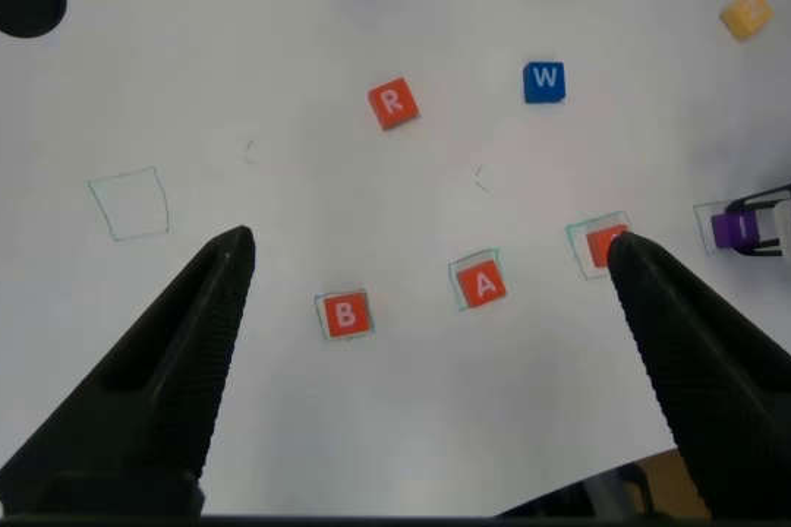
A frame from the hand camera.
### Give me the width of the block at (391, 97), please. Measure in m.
0.032

